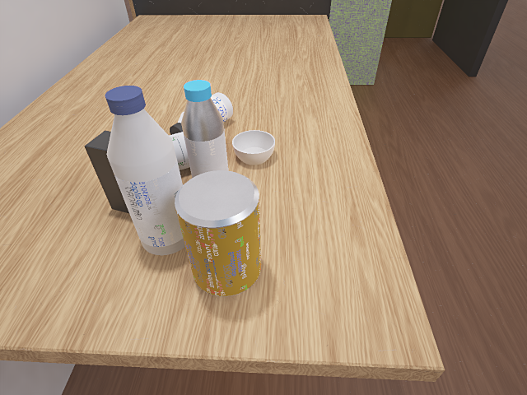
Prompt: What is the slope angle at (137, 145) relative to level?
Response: About 64°.

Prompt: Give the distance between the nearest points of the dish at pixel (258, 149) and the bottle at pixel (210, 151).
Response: About 30 millimetres.

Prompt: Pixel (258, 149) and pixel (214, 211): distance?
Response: About 275 millimetres.

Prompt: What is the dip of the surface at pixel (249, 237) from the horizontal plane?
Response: About 90°.

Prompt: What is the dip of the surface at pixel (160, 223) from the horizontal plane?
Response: About 90°.

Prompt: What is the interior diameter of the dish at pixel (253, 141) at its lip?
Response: About 62 millimetres.

